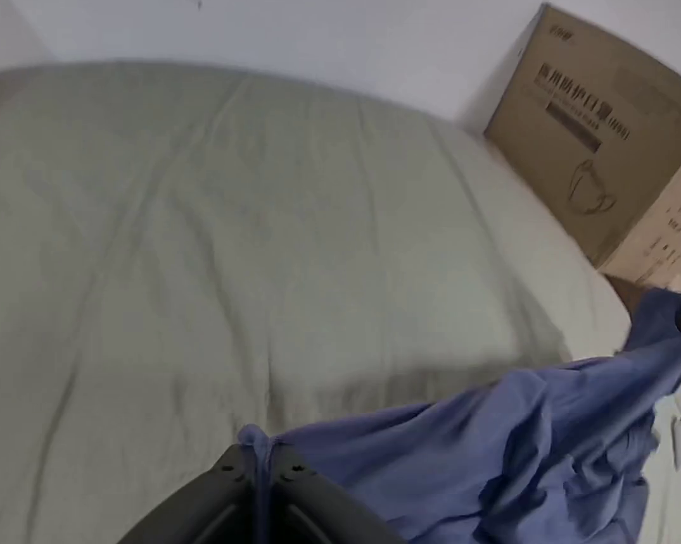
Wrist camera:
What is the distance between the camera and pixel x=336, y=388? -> Around 29.1cm
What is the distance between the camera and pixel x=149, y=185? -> Around 38.4cm
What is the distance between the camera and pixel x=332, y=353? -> Around 31.3cm
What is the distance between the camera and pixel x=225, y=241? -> Around 35.9cm
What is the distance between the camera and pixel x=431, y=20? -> Around 80.3cm
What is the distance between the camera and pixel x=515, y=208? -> Around 72.6cm
